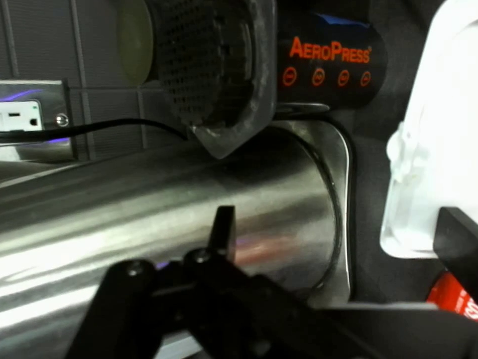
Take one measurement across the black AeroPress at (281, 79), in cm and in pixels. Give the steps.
Physical span ~ 17.8 cm
Endpoints: (128, 79), (383, 79)
Span in the image = 383 - 128 = 255 px
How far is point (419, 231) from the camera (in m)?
0.163
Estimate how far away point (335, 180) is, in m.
0.284
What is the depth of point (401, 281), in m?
0.271
